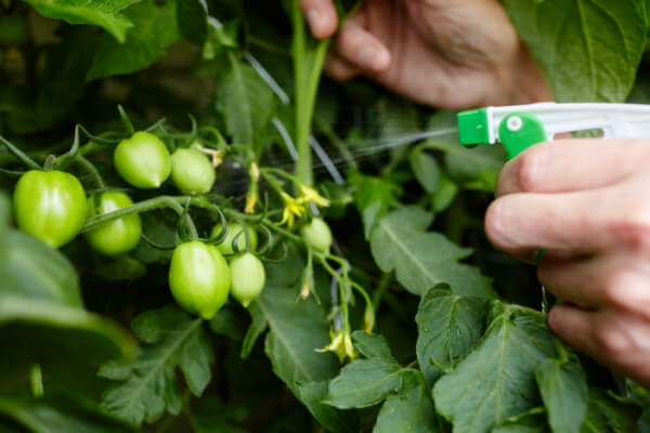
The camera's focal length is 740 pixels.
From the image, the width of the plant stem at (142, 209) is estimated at 0.6 cm.
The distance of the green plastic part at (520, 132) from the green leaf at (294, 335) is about 18.9 cm.
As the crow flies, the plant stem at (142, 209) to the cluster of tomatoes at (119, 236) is 1.8 cm.
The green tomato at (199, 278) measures 3.1 cm across.
